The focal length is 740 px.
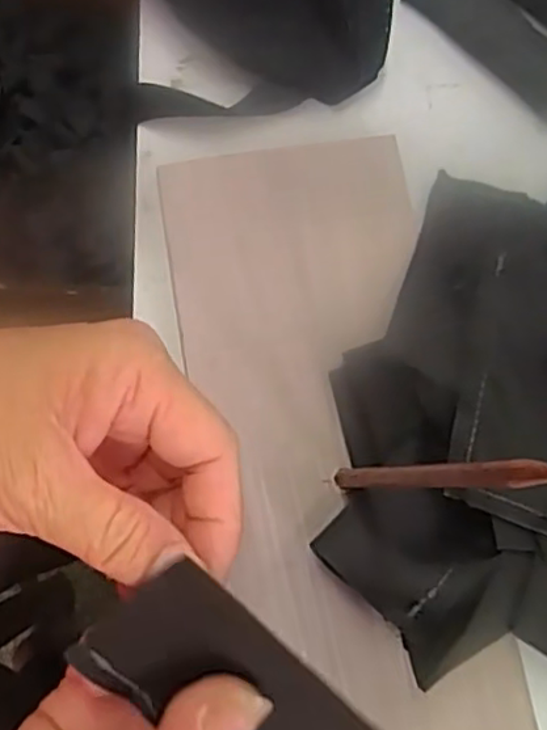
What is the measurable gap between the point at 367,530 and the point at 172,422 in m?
0.136

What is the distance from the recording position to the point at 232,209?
1.126ft

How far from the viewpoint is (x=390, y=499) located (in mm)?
311

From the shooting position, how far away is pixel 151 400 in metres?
0.195

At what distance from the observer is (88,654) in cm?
20.8

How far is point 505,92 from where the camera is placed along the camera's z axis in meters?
0.399

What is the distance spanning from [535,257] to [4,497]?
0.882ft

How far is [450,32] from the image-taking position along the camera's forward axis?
1.313 feet

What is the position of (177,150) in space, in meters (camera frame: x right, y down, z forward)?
(-0.049, -0.111, 0.363)

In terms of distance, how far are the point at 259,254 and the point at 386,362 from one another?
0.245 ft

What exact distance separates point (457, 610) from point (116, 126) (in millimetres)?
643

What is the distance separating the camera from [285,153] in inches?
13.87

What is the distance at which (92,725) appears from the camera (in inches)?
9.24

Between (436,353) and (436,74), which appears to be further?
(436,74)

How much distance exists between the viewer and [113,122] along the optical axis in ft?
2.562

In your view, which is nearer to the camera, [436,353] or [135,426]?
[135,426]

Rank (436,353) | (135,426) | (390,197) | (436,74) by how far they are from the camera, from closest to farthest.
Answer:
(135,426) < (436,353) < (390,197) < (436,74)

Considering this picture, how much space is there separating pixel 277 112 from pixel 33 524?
262mm

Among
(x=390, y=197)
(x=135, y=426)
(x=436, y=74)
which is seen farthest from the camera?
(x=436, y=74)

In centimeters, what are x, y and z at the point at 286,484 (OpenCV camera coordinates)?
(0.4, 4.9, 32.9)

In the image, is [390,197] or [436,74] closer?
[390,197]

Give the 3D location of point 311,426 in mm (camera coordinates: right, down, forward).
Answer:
(15, 25, 334)

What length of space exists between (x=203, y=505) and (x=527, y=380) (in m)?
0.173
